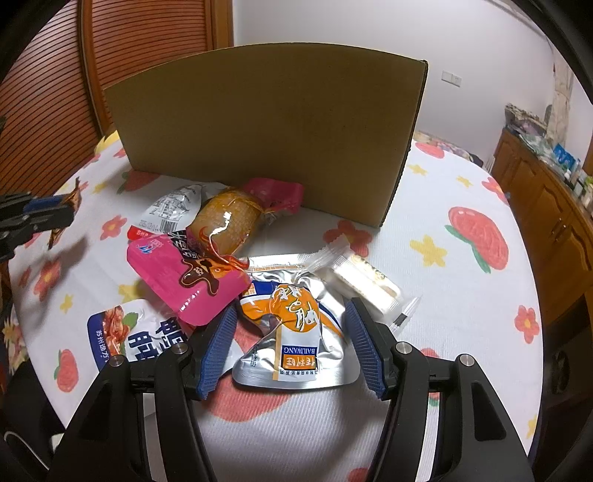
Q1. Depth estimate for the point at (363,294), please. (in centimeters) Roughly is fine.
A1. 11

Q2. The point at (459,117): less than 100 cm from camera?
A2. no

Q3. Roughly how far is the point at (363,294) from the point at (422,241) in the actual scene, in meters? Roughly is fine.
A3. 0.08

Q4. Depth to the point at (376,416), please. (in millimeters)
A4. 85

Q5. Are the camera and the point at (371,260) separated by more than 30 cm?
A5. no

